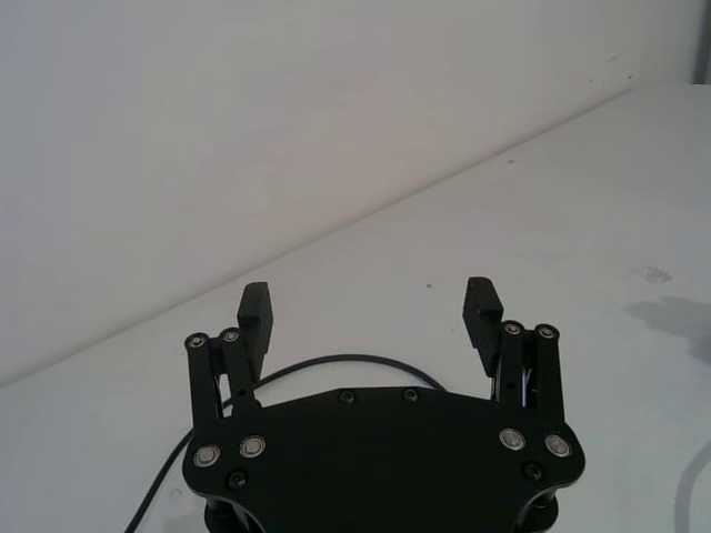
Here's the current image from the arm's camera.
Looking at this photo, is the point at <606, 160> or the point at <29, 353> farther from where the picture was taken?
the point at <606, 160>
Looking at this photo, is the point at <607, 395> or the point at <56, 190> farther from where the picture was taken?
the point at <56, 190>
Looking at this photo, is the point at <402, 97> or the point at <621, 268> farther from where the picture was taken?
the point at <402, 97>
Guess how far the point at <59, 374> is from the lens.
39.6 cm
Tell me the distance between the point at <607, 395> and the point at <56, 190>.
43.5 cm
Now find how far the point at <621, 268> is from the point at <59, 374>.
52.4 cm
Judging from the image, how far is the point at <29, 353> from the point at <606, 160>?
72.5 cm
